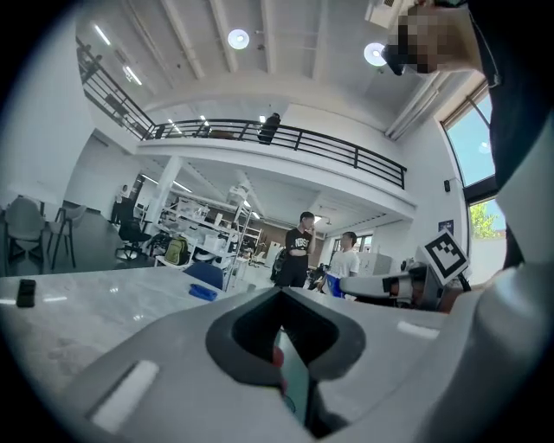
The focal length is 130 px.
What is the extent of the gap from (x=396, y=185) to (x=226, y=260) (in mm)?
3744

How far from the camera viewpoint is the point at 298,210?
4563mm

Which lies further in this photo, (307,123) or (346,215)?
(346,215)

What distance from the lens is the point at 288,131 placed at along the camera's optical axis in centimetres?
250.9

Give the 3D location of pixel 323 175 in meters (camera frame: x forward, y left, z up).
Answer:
(2.069, -0.745, 0.802)

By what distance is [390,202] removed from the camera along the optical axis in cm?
194.8

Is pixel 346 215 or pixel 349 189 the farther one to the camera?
pixel 346 215

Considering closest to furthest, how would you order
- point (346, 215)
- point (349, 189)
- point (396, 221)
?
1. point (349, 189)
2. point (396, 221)
3. point (346, 215)

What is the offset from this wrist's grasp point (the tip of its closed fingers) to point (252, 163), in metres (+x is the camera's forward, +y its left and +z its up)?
(2.052, 0.476, 1.089)

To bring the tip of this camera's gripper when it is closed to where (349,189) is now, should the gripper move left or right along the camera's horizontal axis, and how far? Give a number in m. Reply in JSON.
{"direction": "right", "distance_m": 1.173}

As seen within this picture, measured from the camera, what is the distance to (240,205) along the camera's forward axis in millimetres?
2108

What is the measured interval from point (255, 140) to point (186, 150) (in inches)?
61.28

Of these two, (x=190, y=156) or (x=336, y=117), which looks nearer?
(x=190, y=156)

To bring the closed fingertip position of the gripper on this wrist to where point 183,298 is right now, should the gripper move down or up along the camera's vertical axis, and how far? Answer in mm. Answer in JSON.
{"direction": "down", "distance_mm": 347}

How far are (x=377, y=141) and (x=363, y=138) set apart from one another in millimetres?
413

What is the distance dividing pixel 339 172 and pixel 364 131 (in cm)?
191.2

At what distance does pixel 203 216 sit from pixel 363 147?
366.1cm

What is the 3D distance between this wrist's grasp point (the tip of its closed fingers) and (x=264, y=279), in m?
4.864

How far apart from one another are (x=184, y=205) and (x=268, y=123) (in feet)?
8.144

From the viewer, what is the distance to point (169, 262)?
1.429m

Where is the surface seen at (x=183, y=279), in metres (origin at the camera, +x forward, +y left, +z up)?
(0.740, 0.657, -0.386)

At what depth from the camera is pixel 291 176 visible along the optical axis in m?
2.129

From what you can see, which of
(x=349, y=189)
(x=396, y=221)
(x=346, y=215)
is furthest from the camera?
(x=346, y=215)

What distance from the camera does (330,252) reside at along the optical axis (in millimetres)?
5671

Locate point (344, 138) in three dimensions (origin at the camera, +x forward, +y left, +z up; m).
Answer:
(2.480, -1.466, 1.897)

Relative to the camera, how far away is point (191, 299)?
1.855ft

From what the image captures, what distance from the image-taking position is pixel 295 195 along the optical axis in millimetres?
3483
